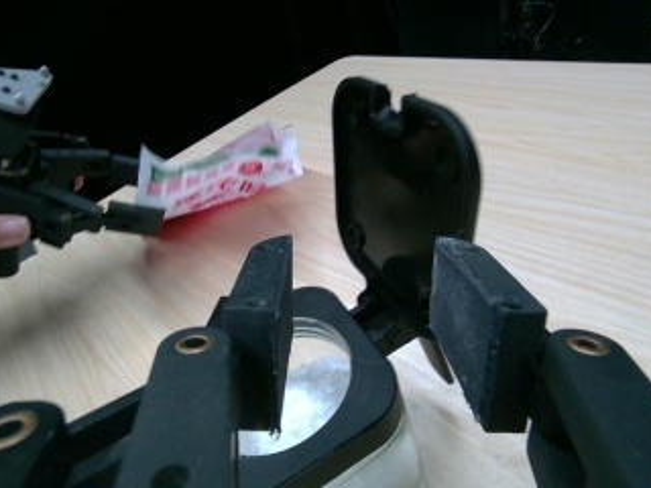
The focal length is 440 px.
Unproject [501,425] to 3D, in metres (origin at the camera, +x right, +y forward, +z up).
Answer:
(0.030, 0.076, -0.031)

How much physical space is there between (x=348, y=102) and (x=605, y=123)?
12.69 inches

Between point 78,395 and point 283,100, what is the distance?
0.461 meters

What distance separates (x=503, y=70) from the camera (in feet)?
1.653

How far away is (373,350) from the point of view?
15.4 cm

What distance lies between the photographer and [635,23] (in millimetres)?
1432

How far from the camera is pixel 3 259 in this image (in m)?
0.339

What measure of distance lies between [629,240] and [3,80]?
39.3 cm

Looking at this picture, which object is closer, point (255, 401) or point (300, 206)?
point (255, 401)

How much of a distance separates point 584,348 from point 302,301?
127 mm

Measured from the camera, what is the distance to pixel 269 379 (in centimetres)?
7.4

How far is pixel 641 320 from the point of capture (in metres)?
0.225

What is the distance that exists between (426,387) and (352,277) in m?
0.100

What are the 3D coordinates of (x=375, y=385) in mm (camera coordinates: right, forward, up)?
(16, 144, -46)

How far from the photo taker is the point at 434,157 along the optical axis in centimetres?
11.3

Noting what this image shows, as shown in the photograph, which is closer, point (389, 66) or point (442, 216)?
point (442, 216)

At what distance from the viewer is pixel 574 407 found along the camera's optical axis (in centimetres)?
5.8

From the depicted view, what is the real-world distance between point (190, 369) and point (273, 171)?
32.1 cm

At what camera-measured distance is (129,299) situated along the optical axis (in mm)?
361

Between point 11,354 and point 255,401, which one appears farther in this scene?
point 11,354

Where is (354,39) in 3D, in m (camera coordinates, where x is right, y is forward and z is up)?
(0.100, 1.491, 0.693)

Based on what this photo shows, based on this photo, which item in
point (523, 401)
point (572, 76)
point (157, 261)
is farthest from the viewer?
point (572, 76)

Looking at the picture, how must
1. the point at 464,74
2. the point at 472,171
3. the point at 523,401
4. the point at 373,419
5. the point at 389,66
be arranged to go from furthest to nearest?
the point at 389,66 → the point at 464,74 → the point at 373,419 → the point at 472,171 → the point at 523,401
